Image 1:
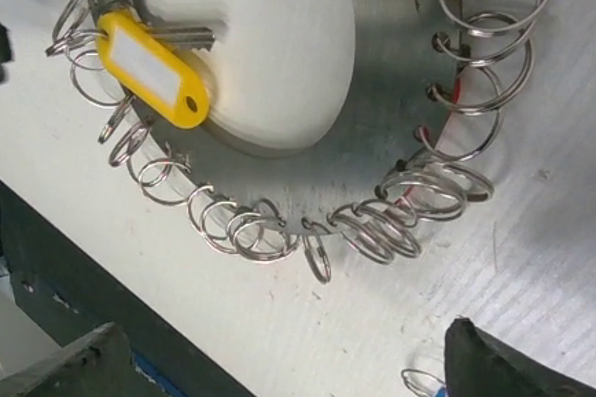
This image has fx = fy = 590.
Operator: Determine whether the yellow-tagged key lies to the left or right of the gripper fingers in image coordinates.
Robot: left
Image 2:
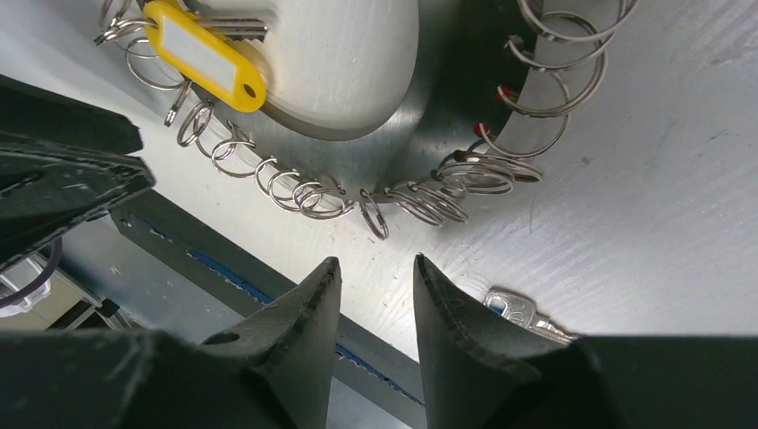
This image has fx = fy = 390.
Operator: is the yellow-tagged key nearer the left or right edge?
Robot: left
